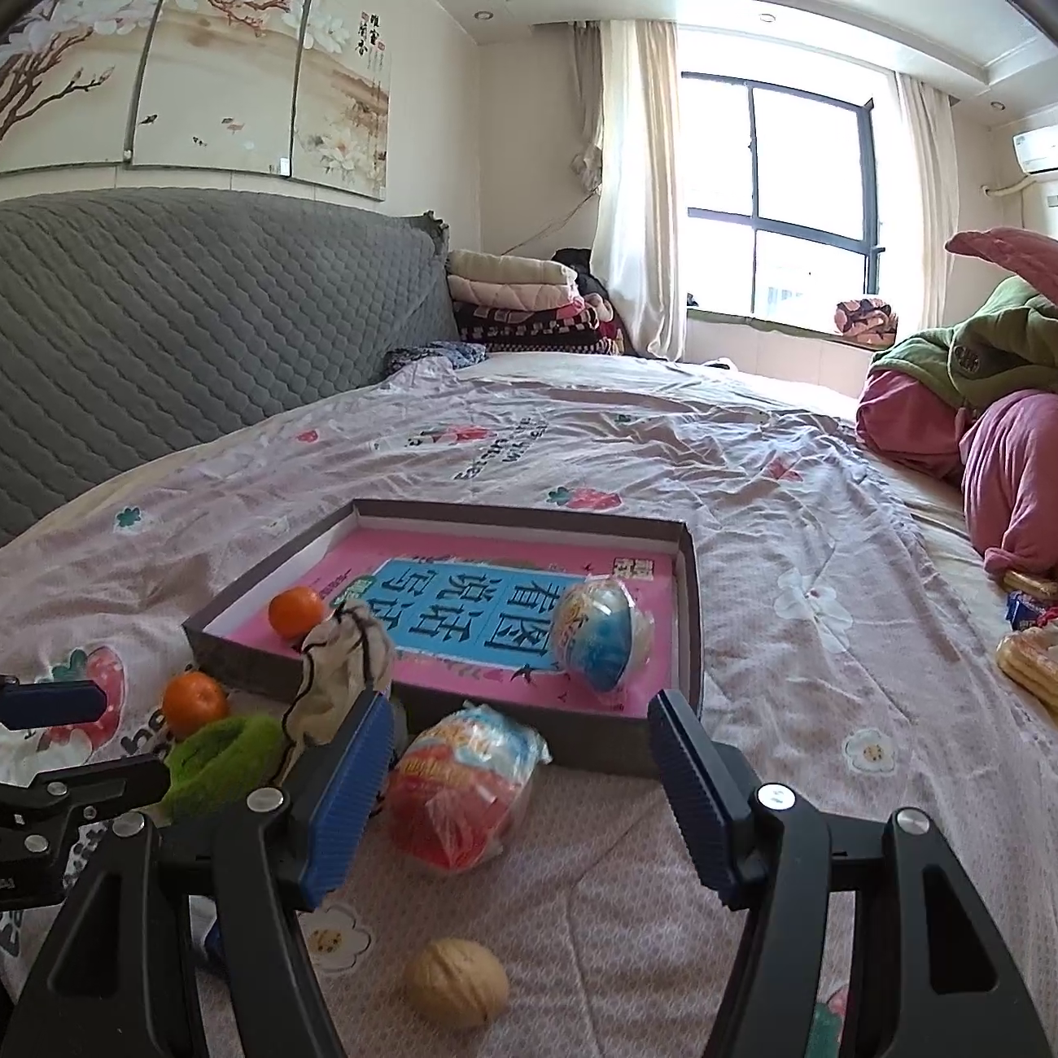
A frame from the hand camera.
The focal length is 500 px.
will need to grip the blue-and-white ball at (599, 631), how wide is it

5.3 centimeters

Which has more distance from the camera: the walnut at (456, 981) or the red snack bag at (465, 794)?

The red snack bag

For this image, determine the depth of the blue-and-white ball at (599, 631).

23.5 centimeters

